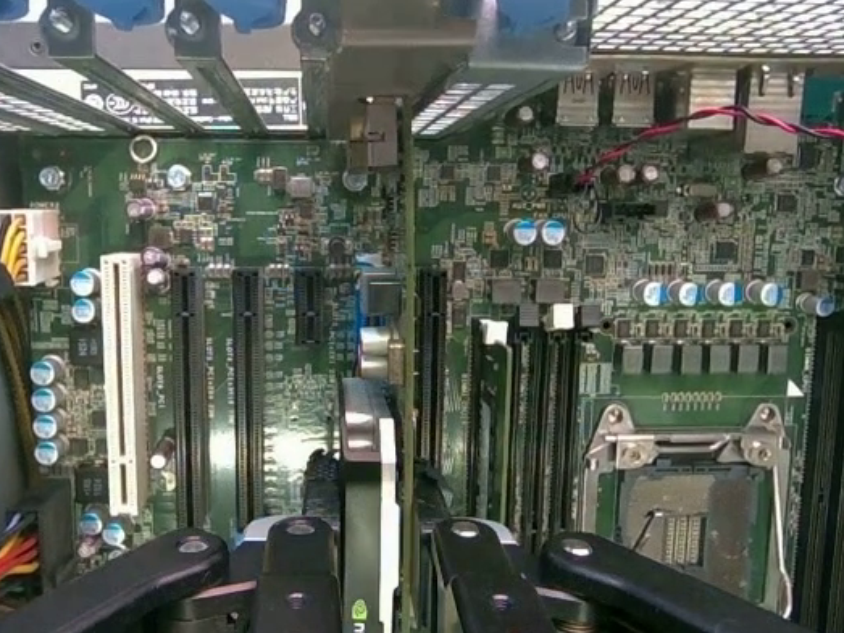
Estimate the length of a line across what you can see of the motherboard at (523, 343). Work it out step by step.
Actual size ≈ 27.3 cm
Opposite edges: (32, 313), (811, 362)
Size in pixels = √((811 - 32)² + (362 - 313)²) = 781 px
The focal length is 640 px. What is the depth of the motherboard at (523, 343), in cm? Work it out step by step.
Distance from the camera = focal length × actual size / size in pixels = 640 × 27.3 / 781 = 22.4 cm
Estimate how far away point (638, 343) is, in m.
0.22
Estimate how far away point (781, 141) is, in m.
0.19
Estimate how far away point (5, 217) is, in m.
0.19
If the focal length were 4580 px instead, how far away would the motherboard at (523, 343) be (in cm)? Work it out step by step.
Distance from the camera = focal length × actual size / size in pixels = 4580 × 27.3 / 781 = 160.1 cm
